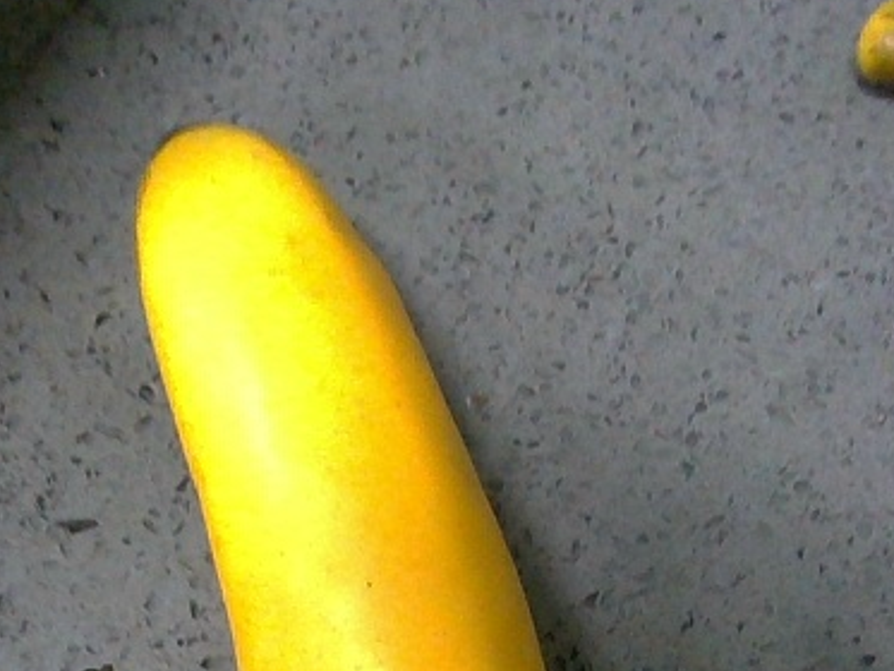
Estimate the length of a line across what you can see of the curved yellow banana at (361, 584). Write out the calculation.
Real size ≈ 3.8 cm
Edges: (226, 602), (511, 565)
Size in the image = √((511 − 226)² + (602 − 565)²) = 287 px
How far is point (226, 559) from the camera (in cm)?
12.8
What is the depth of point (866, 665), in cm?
14.9
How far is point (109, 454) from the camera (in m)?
0.16
